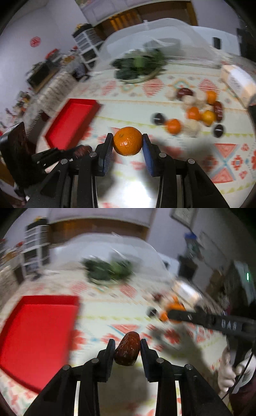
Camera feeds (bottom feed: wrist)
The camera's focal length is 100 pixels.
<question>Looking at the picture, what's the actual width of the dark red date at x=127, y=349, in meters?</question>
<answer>~0.025 meters.</answer>
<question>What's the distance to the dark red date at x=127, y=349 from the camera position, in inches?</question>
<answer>~3.9 inches.</answer>
